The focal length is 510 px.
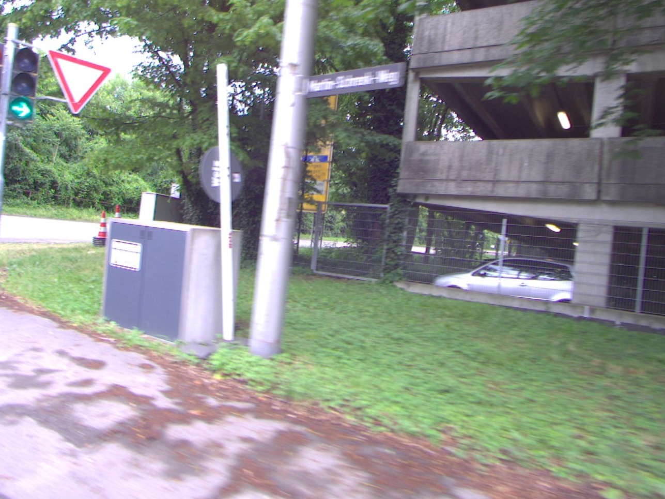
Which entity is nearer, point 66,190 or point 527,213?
point 527,213

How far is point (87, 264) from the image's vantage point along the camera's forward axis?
9.98 metres

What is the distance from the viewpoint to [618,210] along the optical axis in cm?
996

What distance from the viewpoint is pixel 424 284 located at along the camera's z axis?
38.4 ft

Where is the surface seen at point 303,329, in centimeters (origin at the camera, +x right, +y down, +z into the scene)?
(-38, 99, 656)

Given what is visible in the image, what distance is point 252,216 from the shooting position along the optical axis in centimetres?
1409

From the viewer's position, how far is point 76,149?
126ft

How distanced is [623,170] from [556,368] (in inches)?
228

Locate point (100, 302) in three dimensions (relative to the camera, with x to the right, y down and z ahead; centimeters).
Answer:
(-329, 73, 714)

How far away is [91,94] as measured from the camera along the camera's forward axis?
6.87m

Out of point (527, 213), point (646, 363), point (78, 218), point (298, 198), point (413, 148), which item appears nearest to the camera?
point (298, 198)

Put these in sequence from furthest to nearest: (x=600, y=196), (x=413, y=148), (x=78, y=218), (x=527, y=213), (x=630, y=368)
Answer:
(x=78, y=218) → (x=413, y=148) → (x=527, y=213) → (x=600, y=196) → (x=630, y=368)

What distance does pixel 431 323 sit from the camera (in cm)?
756

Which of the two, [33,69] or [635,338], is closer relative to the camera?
[33,69]

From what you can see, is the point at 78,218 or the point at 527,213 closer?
the point at 527,213

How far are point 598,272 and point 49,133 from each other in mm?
34147

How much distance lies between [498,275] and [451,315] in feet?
10.2

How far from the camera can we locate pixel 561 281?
35.5 feet

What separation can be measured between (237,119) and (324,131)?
2.59 metres

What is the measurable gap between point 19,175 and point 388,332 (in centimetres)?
3303

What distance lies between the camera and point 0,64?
20.4ft

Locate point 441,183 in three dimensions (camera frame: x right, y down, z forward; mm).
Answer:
(2434, -1418, 11523)

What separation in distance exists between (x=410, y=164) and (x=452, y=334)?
231 inches
